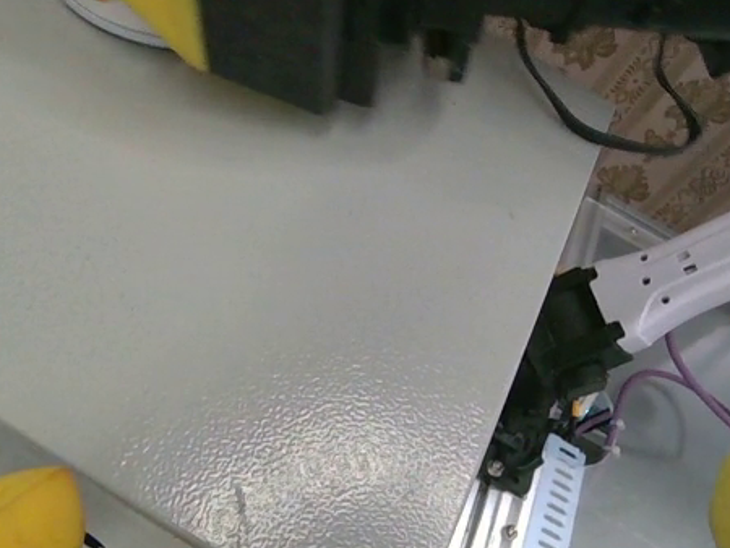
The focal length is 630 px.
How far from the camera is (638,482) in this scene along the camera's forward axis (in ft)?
1.872

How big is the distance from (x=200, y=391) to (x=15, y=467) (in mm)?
49

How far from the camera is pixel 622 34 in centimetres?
62.0

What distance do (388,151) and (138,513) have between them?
0.119 metres

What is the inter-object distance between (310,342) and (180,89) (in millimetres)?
84

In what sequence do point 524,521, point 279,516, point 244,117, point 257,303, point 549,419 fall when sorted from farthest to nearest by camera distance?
point 549,419
point 524,521
point 244,117
point 257,303
point 279,516

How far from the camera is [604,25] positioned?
0.191 meters

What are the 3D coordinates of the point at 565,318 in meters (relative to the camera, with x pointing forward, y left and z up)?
(0.466, -0.149, -0.033)

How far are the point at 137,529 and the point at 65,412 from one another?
0.029m

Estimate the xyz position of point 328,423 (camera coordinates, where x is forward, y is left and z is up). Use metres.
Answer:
(0.141, 0.008, -0.033)

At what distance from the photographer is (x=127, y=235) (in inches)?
5.91

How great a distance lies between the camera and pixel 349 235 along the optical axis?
17.0cm

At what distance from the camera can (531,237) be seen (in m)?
0.190

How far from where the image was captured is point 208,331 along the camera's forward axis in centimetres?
14.4

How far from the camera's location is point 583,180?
21.2 centimetres

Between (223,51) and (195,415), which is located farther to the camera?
(223,51)

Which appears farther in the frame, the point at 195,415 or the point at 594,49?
the point at 594,49

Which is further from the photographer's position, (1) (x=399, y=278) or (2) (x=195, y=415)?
(1) (x=399, y=278)

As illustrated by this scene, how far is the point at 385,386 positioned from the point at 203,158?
7.7 centimetres

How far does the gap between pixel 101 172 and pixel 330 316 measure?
6.7 cm

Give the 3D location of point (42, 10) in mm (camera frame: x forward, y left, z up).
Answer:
(179, 92, 75)

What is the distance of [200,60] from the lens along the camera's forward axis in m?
0.162

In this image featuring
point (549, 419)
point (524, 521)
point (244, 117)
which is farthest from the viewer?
point (549, 419)
